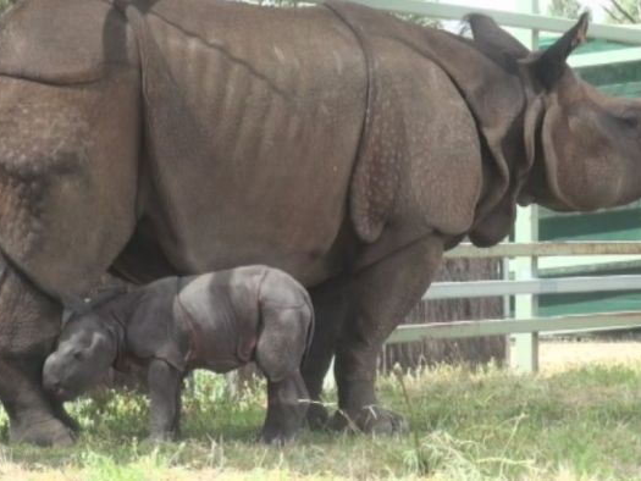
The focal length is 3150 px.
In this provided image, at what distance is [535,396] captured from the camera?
17.6m

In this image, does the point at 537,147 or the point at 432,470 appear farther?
the point at 537,147

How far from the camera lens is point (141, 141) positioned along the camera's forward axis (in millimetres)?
13357

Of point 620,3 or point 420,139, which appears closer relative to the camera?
point 420,139

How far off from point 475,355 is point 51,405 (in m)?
12.5

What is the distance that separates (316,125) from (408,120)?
0.57 metres

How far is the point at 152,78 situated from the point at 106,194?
65 centimetres

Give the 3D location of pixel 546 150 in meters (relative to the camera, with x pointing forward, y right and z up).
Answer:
(15.56, 1.12, 0.44)

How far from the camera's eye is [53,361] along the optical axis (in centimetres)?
1281

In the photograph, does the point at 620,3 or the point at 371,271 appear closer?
the point at 371,271

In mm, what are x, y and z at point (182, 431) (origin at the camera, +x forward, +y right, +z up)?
(14037, -616, -853)

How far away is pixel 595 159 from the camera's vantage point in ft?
52.4

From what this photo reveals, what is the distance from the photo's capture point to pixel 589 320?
23.0 m

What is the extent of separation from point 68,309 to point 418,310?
10424mm

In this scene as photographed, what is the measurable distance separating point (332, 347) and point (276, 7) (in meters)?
1.74

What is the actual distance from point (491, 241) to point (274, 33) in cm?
219

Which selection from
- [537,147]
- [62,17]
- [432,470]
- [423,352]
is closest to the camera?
[432,470]

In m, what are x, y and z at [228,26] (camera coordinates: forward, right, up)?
(14.19, -0.41, 0.97)

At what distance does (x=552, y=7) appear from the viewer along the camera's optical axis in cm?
7195

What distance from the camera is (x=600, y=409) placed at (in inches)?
622

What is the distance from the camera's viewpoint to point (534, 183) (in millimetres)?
16066

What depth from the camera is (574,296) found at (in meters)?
26.4

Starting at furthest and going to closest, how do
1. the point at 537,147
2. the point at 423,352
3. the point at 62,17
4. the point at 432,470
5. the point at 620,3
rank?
the point at 620,3
the point at 423,352
the point at 537,147
the point at 62,17
the point at 432,470
